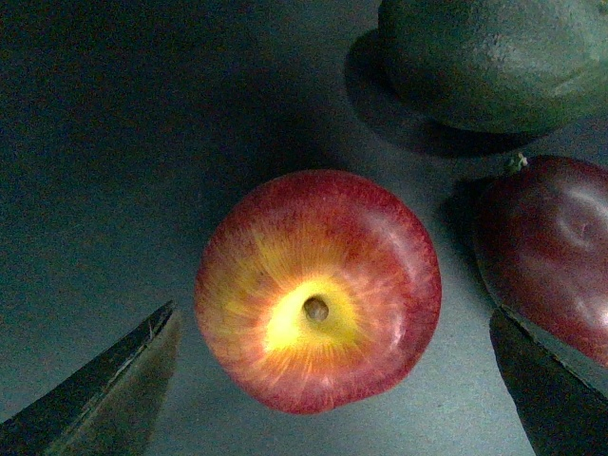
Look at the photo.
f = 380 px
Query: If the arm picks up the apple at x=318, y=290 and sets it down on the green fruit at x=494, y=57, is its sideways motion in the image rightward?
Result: Yes.
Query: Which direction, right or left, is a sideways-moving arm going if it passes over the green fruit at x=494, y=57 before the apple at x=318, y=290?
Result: Left.
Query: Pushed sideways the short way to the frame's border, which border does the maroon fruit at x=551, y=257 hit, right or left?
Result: Right.
